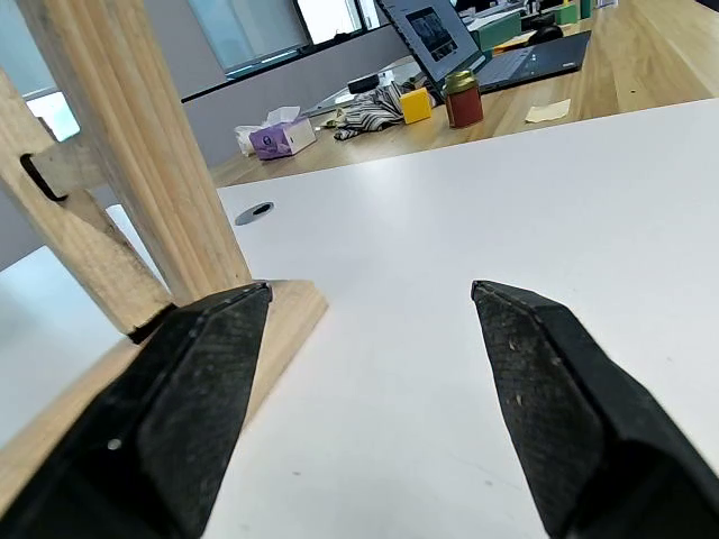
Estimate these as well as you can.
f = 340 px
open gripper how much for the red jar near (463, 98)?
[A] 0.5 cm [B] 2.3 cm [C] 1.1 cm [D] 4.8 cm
[D]
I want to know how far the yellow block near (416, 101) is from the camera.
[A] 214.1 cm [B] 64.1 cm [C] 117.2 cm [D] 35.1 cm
[B]
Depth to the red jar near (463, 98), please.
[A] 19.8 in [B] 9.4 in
[A]
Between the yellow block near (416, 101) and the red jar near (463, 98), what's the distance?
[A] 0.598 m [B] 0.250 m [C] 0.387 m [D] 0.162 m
[D]
